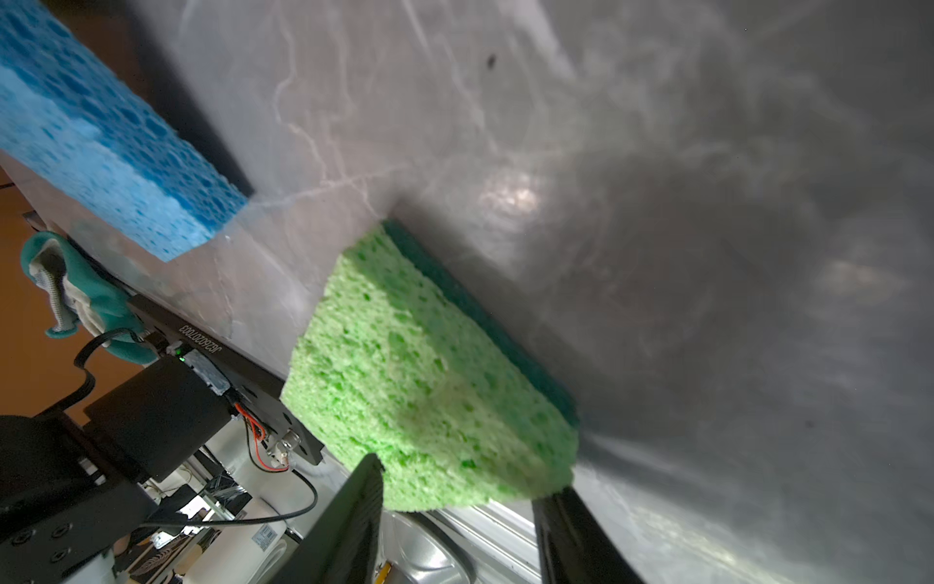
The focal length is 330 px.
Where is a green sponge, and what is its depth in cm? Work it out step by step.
Location: (404, 386)
Edges: (319, 303), (521, 498)
Apparent span = √((521 − 319)² + (498 − 303)²) = 281 px
Real span ≈ 6.9 cm
Depth = focal length × real span / apparent span = 330 × 6.9 / 281 = 8.1 cm
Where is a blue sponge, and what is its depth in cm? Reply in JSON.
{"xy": [79, 128], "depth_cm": 8.1}
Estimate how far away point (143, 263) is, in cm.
21.6
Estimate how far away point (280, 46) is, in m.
0.075
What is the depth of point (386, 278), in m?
0.072
